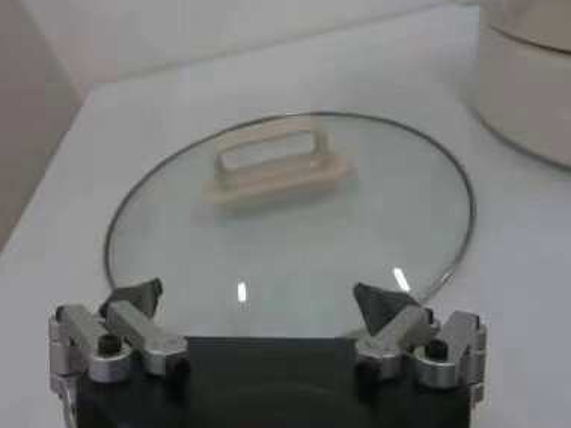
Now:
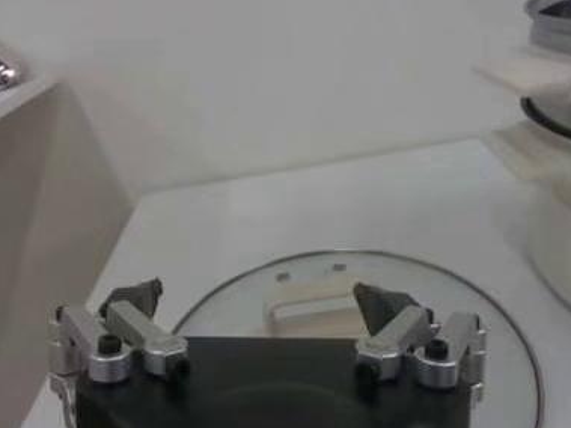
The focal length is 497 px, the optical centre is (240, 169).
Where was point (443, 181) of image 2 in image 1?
[392, 49]
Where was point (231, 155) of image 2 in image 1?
[180, 40]
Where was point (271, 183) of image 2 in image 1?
[222, 64]
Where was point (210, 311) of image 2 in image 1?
[161, 179]
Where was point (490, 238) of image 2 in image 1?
[434, 93]
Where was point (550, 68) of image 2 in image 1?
out of view
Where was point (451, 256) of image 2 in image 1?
[397, 111]
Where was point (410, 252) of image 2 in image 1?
[358, 111]
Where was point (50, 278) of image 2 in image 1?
[5, 181]
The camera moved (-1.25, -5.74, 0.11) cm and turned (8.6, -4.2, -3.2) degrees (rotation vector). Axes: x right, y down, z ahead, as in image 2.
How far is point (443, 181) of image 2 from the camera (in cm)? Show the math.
Match in image 1: (392, 49)
Lens distortion: small
Corrected for the turn = (392, 49) rotated by (-8.6, 4.2, 3.2) degrees = (433, 133)
Disparity in y = 133 - 181 = -48 px
Pixels from centre = 133 - 169 = -36 px
Depth = (focal length * move down - pixels from centre * move ahead) / disparity = (497 * (-5.74) - (-36) * 0.11) / (-48) = (-2852.78 - (-3.96)) / (-48) = -2848.82 / (-48) = 59.4 cm
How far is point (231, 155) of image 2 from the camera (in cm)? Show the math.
Match in image 1: (180, 40)
Lens distortion: small
Corrected for the turn = (180, 40) rotated by (-8.6, 4.2, 3.2) degrees = (223, 116)
Disparity in y = 116 - 155 = -39 px
Pixels from centre = 116 - 169 = -53 px
Depth = (focal length * move down - pixels from centre * move ahead) / disparity = (497 * (-5.74) - (-53) * 0.11) / (-39) = (-2852.78 - (-5.83)) / (-39) = -2846.95 / (-39) = 73.0 cm
